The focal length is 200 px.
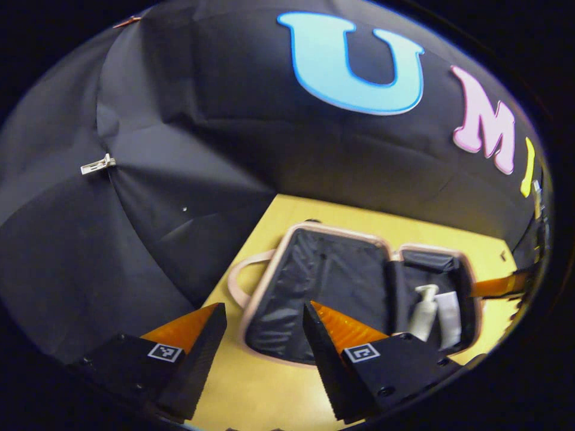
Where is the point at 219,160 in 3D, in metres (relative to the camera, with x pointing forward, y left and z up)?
(0.477, 0.181, 0.173)

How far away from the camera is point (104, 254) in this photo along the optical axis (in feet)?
1.021

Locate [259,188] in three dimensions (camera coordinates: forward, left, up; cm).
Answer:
(56.7, 8.5, 9.4)

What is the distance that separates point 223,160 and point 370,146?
14.82 inches

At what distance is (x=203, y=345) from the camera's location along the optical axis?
0.232 feet

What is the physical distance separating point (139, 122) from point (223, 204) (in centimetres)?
38.3

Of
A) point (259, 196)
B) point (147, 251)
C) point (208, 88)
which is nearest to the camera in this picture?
point (208, 88)

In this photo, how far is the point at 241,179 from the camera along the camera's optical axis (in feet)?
1.742

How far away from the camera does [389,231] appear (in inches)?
19.72

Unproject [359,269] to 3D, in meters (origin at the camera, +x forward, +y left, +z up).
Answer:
(0.339, -0.140, -0.115)

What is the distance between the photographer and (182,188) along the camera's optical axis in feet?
1.558

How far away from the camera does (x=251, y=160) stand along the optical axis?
0.483 metres

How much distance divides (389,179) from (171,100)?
0.605m

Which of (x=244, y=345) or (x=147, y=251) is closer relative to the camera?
(x=244, y=345)

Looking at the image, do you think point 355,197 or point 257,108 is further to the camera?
point 355,197

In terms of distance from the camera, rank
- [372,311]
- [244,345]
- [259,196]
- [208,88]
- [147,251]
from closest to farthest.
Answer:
[244,345] < [372,311] < [208,88] < [147,251] < [259,196]

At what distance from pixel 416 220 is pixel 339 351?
2.002 feet

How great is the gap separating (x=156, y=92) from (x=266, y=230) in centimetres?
52.4

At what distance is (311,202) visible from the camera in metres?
0.593

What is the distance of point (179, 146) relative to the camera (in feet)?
1.348

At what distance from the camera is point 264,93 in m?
0.332

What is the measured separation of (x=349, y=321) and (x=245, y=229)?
1.811 ft
